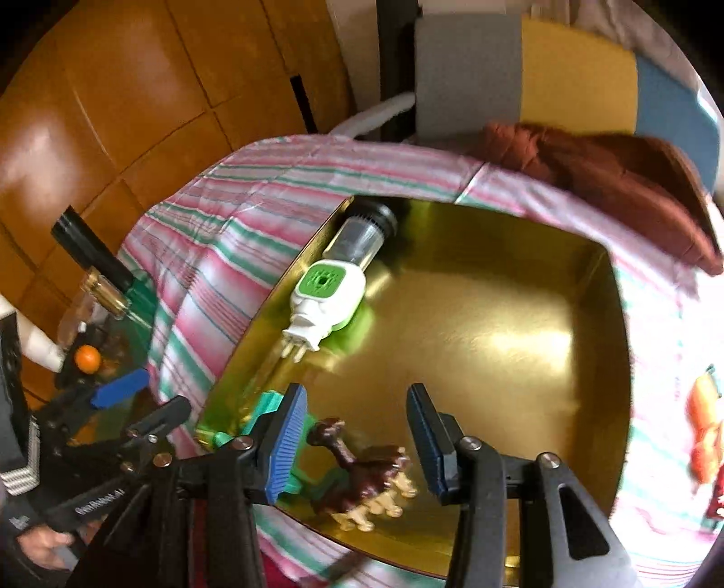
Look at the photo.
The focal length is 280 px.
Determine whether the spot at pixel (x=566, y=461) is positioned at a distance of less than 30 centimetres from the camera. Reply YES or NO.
YES
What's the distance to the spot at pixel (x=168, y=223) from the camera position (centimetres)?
51.5 centimetres from the camera.
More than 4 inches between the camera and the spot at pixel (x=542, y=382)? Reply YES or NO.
YES
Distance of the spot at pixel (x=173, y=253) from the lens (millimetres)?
Roughly 417 millimetres.
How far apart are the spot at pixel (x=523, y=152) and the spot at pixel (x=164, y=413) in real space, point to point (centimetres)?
Somewhere around 51.2 centimetres.
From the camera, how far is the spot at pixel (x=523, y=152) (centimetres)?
Roughly 30.9 centimetres from the viewpoint.
